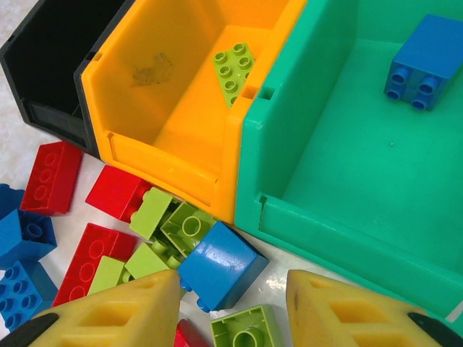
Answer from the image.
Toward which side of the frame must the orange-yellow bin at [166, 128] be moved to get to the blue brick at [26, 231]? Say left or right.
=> left
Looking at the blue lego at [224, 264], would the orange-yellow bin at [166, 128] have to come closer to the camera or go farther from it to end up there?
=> closer
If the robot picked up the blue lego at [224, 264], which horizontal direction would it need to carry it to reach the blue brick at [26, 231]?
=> left
